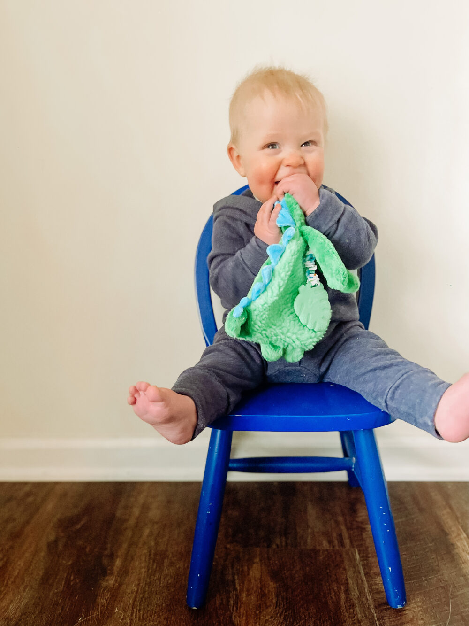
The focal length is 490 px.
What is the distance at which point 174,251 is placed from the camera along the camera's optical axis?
3.65 ft

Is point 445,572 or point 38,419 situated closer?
point 445,572

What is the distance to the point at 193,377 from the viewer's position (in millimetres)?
742

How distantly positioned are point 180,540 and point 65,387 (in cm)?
47

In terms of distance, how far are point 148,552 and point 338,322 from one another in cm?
58

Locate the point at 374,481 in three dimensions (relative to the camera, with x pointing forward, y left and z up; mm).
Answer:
(793, -225, -270)

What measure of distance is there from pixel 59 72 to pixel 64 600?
1029 millimetres

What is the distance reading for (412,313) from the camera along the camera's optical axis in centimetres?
112

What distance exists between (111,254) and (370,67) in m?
0.68

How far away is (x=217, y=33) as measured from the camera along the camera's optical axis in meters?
1.01

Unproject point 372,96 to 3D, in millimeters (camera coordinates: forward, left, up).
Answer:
(1025, -288, 449)

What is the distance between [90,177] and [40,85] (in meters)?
0.21

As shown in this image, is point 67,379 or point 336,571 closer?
point 336,571

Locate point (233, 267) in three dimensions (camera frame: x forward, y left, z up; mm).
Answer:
(825, 1, 75)

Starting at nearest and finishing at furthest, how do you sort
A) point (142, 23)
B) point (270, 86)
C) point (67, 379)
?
point (270, 86), point (142, 23), point (67, 379)

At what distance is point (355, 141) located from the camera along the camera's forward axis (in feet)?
3.45

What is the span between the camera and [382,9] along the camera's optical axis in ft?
3.24

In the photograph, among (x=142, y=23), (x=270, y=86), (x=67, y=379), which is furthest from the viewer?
(x=67, y=379)

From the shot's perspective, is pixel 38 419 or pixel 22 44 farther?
pixel 38 419

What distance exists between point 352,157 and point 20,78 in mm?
731

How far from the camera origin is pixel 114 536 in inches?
40.3

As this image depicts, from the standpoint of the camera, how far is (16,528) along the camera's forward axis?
106 centimetres

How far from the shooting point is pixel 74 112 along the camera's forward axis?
41.7 inches
